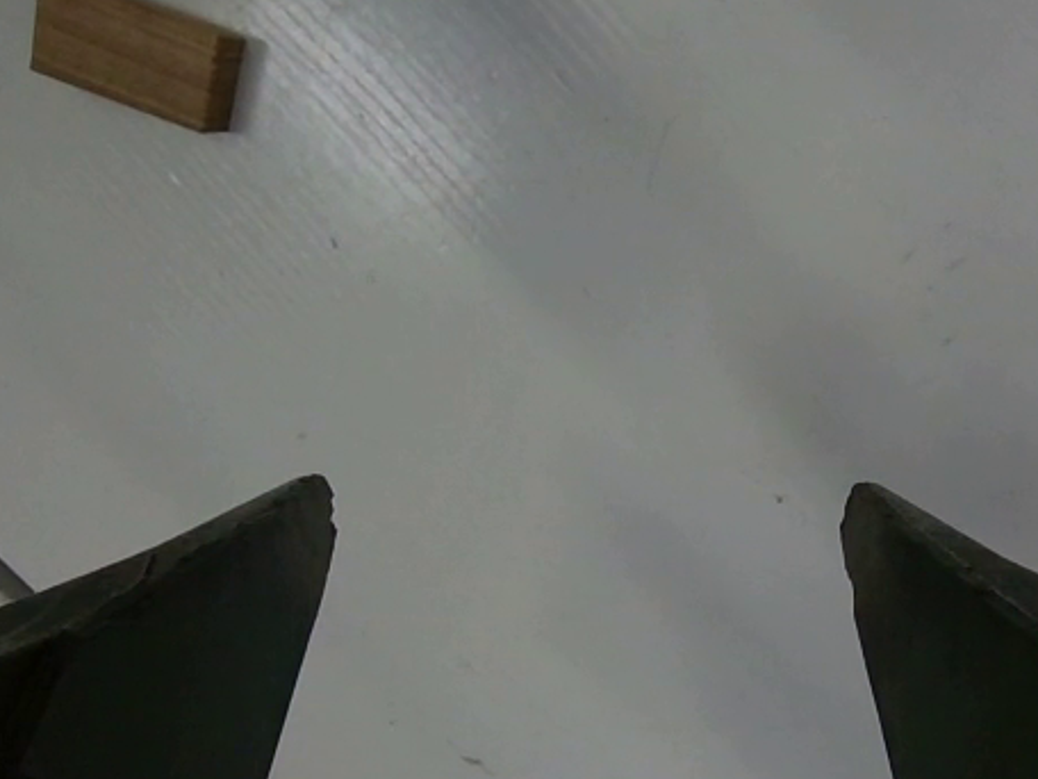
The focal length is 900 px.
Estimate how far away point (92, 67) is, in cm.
26.6
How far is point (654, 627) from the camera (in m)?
0.30
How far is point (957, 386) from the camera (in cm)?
26.6
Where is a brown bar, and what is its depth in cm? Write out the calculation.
Location: (130, 51)
Edge pixels: (38, 17), (235, 88)
Span in pixels = √((235 − 38)² + (88 − 17)²) = 209 px
Physical span ≈ 6.1 cm
Distance = focal length × physical span ÷ span in pixels = 900 × 6.1 ÷ 209 = 26.3 cm
